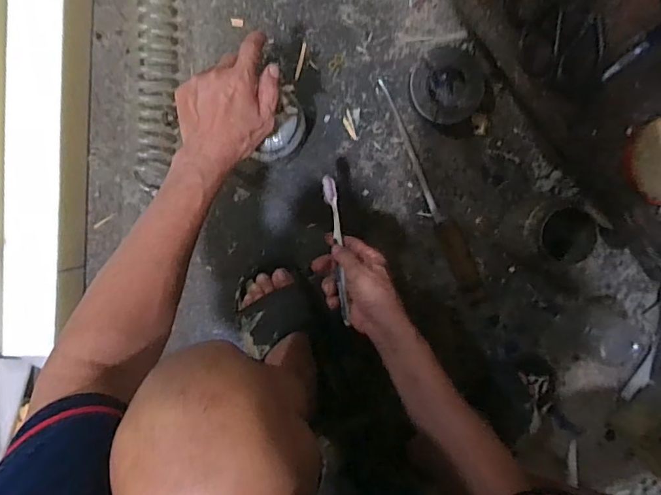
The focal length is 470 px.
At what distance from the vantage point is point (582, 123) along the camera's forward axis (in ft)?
1.78

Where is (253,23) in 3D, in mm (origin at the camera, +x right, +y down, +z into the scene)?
(-114, -333, 693)

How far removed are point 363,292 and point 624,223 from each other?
1.130 ft

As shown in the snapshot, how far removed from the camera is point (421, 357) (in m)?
0.49

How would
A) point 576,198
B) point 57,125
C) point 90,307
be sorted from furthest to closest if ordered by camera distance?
point 576,198 > point 57,125 > point 90,307

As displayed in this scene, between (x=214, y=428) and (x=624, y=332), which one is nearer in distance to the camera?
(x=214, y=428)

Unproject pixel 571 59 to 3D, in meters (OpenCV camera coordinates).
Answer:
(0.272, -0.212, 0.521)

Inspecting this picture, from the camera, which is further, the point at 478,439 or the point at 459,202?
the point at 459,202

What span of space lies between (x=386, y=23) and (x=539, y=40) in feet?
0.84

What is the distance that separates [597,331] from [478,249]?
0.20 metres

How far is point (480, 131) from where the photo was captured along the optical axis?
0.72 meters

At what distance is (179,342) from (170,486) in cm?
52.5

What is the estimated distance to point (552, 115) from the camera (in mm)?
554

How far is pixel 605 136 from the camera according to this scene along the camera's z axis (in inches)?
21.33

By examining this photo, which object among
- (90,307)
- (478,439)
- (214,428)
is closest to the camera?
(214,428)

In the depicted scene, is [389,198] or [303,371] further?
[389,198]

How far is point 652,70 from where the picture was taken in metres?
0.54

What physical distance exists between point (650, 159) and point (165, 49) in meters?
0.66

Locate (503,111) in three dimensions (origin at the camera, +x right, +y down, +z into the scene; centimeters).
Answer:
(27.1, -21.1, 72.2)

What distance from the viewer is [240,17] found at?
691mm

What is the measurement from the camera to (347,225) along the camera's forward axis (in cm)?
73.2

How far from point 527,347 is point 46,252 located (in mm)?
727

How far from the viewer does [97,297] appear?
14.21 inches
